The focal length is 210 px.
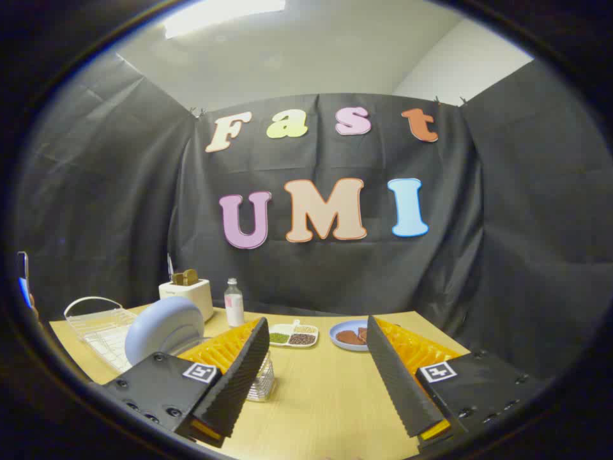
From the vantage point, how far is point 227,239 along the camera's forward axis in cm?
110.4

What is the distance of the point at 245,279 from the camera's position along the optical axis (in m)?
1.061

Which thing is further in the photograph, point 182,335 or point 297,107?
point 297,107

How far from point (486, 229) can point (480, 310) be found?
448mm

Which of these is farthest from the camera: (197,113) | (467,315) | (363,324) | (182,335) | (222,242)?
(197,113)

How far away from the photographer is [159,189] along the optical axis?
3.443 feet

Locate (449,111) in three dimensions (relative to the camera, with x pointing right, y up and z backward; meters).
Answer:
(0.875, 0.892, -0.882)

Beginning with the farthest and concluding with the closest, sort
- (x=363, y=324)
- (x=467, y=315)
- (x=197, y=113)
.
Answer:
(x=197, y=113) → (x=467, y=315) → (x=363, y=324)

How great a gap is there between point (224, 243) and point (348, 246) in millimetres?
671

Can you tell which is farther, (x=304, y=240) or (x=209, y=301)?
(x=304, y=240)

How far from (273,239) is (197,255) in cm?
49.5

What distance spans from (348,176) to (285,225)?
0.420 meters

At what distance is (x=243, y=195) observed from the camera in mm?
1107

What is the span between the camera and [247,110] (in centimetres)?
120.7

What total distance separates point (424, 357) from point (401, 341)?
2.2 centimetres

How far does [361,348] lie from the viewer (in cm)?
44.7

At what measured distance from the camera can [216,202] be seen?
1.134 meters

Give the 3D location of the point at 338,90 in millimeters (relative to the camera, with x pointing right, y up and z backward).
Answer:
(310, 1847, -1867)

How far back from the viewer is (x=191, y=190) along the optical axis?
3.790 ft

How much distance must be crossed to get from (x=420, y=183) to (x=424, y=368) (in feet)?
3.447

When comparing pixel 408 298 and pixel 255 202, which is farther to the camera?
pixel 255 202

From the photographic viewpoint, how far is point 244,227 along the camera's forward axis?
43.01 inches

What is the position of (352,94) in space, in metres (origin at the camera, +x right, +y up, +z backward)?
(0.280, 1.052, -1.094)
